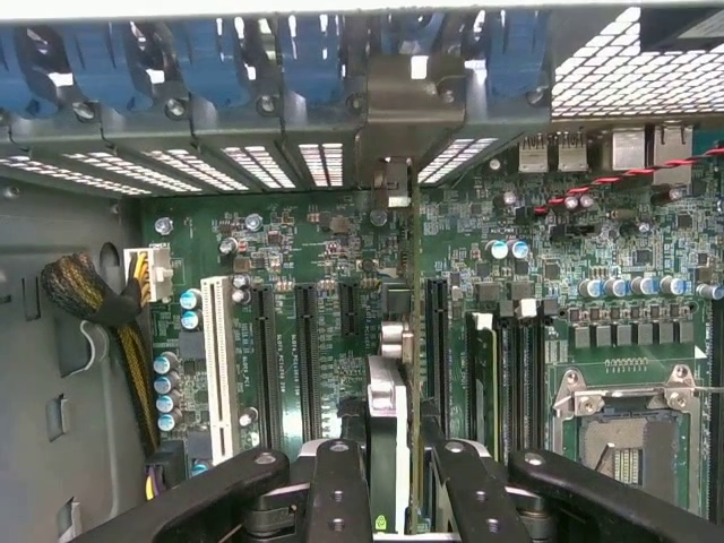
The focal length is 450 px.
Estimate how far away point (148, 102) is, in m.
0.095
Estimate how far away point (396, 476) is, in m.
0.127
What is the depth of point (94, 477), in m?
0.173
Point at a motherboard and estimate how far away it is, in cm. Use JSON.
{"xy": [317, 244], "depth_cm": 21.0}
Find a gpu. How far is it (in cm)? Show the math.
Position in the image: (387, 424)
Opposite edges: (368, 444), (407, 444)
Size in the image = 407 − 368 = 39 px
True size ≈ 1.1 cm
Distance = focal length × true size / size in the image = 450 × 1.1 / 39 = 12.7 cm
